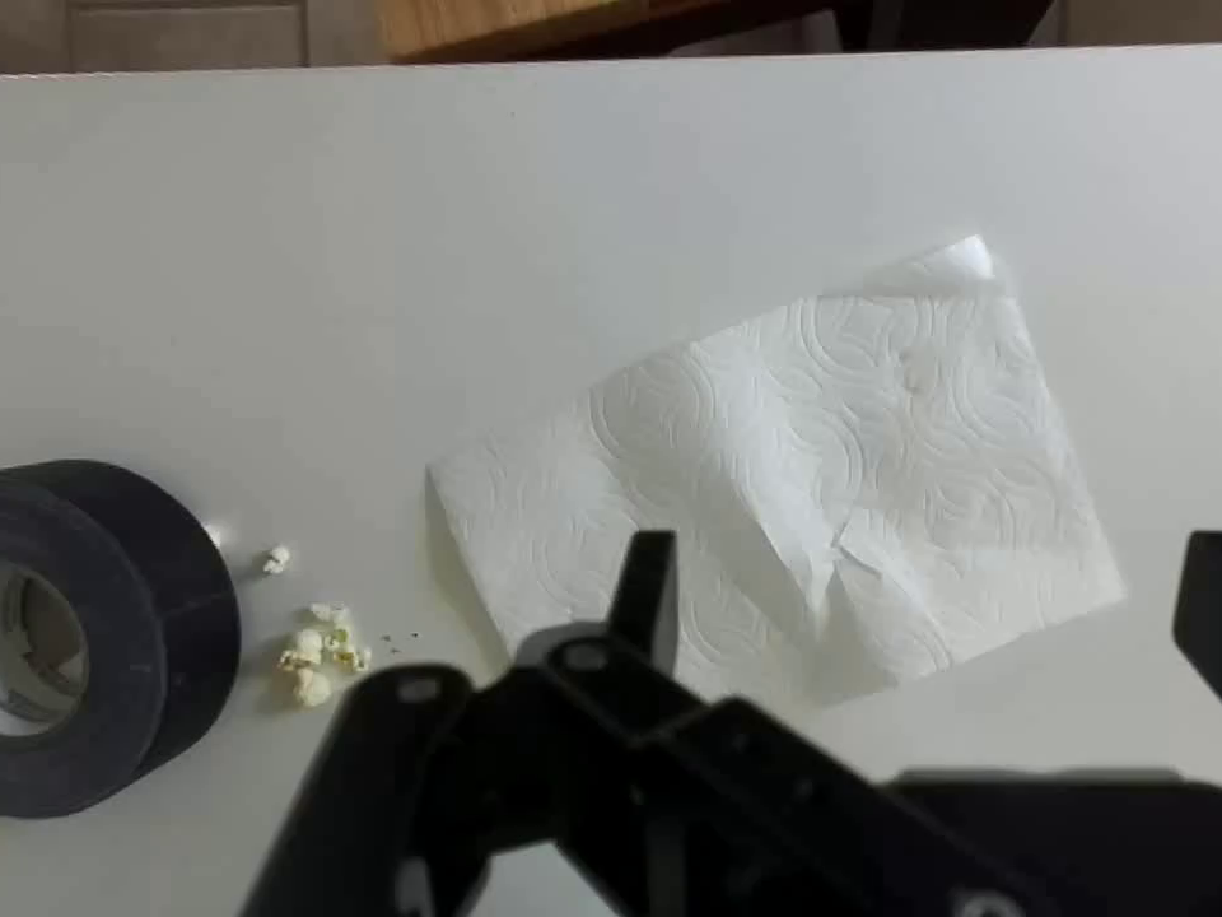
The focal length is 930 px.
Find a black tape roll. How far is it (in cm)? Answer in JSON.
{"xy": [167, 613], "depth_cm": 39.5}
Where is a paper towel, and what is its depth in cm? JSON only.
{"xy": [920, 433], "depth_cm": 42.6}
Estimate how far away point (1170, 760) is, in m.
0.432
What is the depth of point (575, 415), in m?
0.437
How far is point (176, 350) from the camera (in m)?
0.448
